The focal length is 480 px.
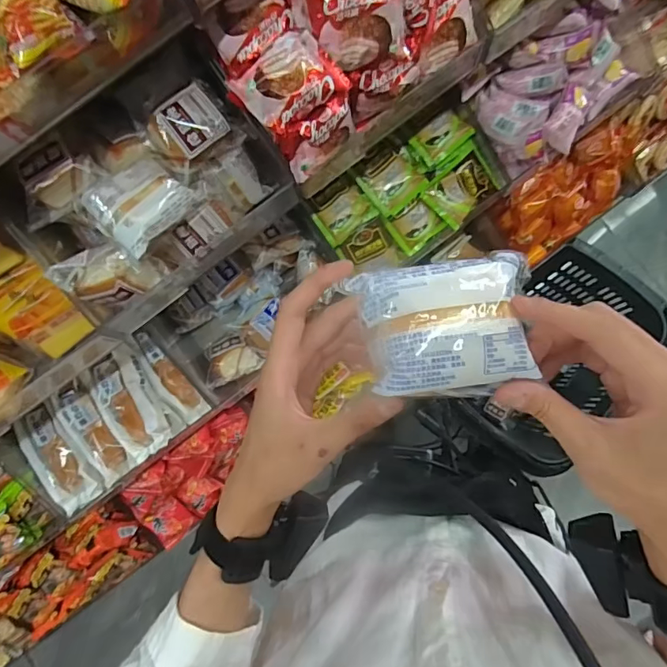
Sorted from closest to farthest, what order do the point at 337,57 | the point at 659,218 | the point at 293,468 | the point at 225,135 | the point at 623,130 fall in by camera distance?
the point at 293,468, the point at 337,57, the point at 225,135, the point at 623,130, the point at 659,218

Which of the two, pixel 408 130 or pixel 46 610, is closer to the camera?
pixel 408 130

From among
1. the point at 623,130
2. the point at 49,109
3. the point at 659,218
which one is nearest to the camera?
the point at 49,109

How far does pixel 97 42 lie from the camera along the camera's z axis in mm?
439

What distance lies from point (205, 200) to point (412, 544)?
44.9 cm

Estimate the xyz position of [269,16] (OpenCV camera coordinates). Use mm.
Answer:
(-69, -343, 515)

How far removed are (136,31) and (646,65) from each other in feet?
2.57

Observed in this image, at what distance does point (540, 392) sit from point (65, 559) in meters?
0.94

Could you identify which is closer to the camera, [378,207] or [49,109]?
[49,109]

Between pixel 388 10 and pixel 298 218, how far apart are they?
1.113 ft

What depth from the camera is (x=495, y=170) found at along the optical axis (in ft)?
2.54

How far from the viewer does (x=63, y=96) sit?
0.47 meters

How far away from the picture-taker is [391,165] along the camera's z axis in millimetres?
745

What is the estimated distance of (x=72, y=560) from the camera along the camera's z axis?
0.87 metres

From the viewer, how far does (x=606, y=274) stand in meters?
1.17

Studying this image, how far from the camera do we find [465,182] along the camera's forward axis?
2.508 ft

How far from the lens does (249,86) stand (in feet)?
1.63

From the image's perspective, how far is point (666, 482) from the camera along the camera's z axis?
10.61 inches

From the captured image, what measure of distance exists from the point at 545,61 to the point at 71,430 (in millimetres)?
928

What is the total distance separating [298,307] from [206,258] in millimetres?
350

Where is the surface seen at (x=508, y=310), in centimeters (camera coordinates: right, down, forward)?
(10.4, -1.4, 28.2)

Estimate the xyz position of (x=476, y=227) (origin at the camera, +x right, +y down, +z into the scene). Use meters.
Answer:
(0.295, -0.219, 0.981)

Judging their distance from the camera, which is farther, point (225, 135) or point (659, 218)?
point (659, 218)
